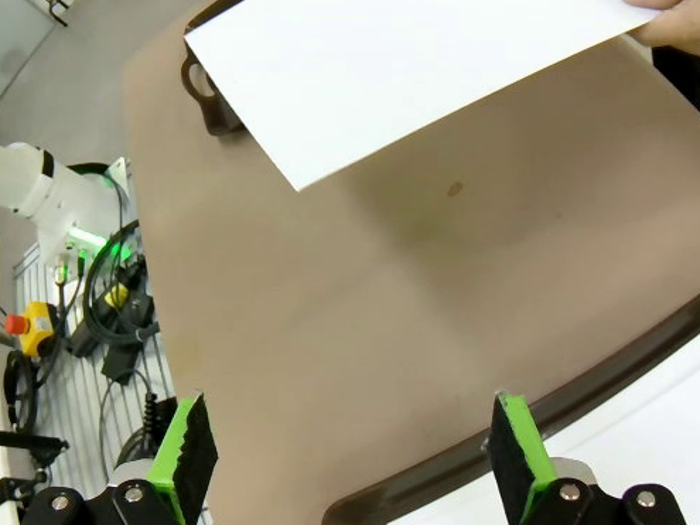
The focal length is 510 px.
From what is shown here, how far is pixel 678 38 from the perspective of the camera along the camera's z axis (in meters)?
0.242

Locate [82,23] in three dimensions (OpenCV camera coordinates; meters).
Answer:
(-2.077, -1.849, 3.272)

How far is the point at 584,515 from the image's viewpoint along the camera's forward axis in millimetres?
87

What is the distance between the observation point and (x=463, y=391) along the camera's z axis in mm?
394

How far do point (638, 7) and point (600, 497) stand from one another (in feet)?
0.960

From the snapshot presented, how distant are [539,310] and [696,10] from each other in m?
0.255

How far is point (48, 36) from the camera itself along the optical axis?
11.739 ft

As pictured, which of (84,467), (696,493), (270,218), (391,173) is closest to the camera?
(696,493)

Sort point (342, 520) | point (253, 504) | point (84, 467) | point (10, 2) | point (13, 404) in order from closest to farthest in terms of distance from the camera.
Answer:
1. point (342, 520)
2. point (253, 504)
3. point (84, 467)
4. point (13, 404)
5. point (10, 2)

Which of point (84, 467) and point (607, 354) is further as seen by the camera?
point (84, 467)

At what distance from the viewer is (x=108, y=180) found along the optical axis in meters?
0.886

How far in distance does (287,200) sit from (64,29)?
4.137 meters

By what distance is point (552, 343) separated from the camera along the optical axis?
14.82 inches

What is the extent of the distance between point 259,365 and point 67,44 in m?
3.886

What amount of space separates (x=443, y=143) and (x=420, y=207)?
70 mm

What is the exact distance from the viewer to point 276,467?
0.438 meters

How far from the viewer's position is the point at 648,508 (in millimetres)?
80

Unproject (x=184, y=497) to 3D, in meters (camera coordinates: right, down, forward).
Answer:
(-0.038, 0.055, 0.106)

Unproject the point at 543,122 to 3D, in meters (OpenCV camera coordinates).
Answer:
(0.182, -0.131, 0.443)

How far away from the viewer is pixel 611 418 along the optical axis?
0.332 meters

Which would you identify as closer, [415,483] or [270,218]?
[415,483]

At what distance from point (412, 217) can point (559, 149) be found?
15.1cm
